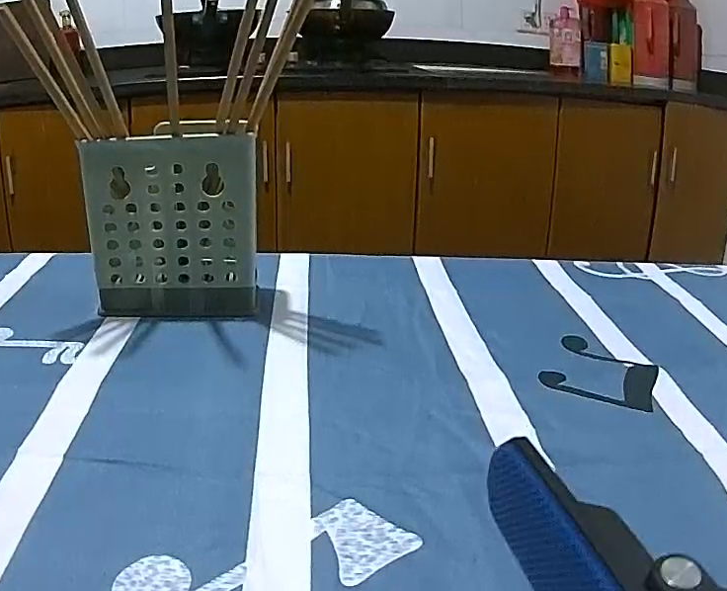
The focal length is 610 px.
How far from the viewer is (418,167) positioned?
1602mm

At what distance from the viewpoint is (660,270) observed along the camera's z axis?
62.9 centimetres

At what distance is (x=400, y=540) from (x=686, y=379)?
10.60 inches

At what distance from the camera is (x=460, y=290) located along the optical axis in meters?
0.538

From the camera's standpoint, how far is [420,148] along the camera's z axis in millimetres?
1583

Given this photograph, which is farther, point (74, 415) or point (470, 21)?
point (470, 21)

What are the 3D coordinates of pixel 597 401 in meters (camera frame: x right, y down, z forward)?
(0.155, 0.068, 0.374)

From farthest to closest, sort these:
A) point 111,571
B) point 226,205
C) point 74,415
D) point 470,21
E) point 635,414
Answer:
point 470,21
point 226,205
point 635,414
point 74,415
point 111,571

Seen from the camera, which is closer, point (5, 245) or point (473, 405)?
point (473, 405)

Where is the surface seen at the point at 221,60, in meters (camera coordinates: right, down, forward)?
(-0.390, -0.679, 1.625)

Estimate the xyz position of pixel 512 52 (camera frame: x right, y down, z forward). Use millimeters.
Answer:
(573, -867, 2056)

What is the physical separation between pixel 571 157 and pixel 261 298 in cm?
140.7

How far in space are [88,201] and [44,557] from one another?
27.6 cm

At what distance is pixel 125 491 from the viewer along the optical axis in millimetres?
269

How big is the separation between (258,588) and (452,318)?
299 mm

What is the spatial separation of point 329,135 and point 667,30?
1253 millimetres

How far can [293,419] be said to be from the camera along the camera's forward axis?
1.124 ft

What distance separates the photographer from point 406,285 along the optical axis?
54.1cm

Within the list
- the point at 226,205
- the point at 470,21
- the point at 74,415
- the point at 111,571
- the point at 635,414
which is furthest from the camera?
the point at 470,21

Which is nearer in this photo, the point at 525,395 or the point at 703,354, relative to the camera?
the point at 525,395

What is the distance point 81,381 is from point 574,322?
382mm

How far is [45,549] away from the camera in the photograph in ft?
0.735

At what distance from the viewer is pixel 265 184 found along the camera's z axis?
1.553m
